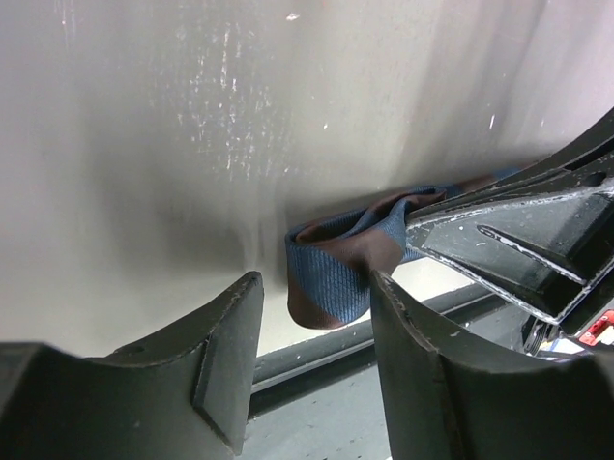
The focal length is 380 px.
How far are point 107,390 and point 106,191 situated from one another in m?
0.08

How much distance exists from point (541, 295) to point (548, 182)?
5.5cm

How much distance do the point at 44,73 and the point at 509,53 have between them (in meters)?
0.21

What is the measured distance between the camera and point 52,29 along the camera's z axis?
90 mm

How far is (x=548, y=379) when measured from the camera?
3.8cm

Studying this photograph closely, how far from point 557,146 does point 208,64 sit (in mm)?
268

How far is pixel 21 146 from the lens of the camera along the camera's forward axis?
3.75 inches

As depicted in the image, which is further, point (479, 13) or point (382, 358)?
point (479, 13)

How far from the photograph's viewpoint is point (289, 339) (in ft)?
0.61

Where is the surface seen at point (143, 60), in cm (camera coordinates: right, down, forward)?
(-4.5, -4.6, 10.3)

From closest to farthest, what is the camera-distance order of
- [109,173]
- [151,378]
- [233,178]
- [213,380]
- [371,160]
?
[151,378] → [213,380] → [109,173] → [233,178] → [371,160]

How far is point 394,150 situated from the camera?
0.572 ft

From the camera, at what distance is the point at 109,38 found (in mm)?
97

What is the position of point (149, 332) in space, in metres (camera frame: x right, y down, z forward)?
(-0.058, 0.038, 0.139)

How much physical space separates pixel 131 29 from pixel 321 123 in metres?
0.07

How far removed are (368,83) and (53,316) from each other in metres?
0.14

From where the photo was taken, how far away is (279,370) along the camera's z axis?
0.20 metres

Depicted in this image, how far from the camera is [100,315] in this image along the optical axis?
126 mm

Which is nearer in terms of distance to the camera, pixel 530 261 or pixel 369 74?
pixel 369 74

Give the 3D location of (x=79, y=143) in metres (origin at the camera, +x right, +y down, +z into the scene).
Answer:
(-0.061, -0.023, 0.102)

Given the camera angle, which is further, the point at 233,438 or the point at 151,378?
the point at 233,438

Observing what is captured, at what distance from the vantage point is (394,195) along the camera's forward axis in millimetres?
182

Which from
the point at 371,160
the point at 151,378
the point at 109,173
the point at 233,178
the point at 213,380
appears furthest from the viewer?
the point at 371,160
